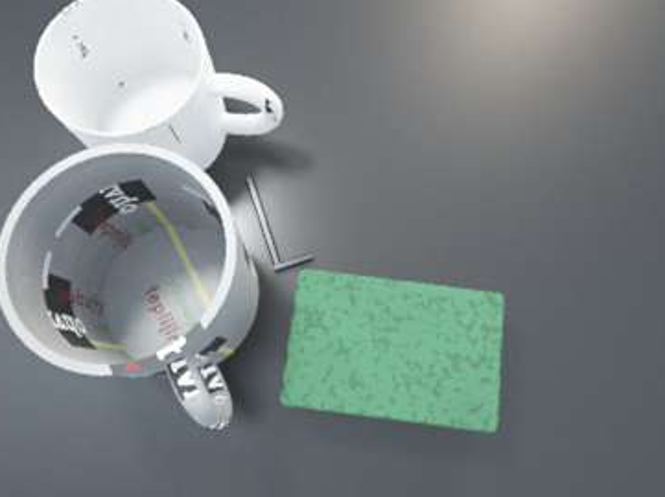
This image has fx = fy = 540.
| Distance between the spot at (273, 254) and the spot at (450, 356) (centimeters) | 10.4 |
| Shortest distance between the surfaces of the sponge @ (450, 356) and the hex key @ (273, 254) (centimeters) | 1.0 |
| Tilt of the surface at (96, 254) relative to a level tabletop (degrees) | 88 |
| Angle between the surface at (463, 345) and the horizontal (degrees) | 0 |
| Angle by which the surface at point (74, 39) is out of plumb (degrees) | 0 |
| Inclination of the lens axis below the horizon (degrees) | 74 |
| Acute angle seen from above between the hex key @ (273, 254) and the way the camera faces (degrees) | 19 |
